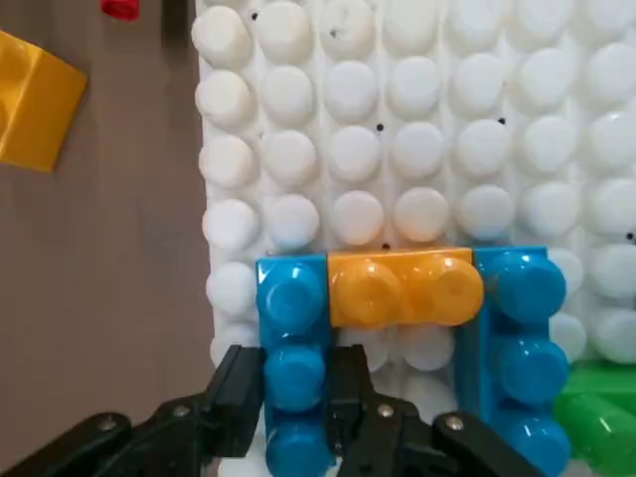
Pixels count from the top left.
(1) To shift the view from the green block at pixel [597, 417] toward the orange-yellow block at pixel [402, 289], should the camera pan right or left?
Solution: left
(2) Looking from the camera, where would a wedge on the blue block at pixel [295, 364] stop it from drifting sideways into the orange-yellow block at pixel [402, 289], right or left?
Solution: right
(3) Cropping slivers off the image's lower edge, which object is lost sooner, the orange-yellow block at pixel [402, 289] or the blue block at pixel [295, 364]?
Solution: the blue block
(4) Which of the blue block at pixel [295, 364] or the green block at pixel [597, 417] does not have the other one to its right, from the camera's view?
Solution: the green block
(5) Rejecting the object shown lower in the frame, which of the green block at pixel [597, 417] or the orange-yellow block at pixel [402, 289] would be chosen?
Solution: the orange-yellow block
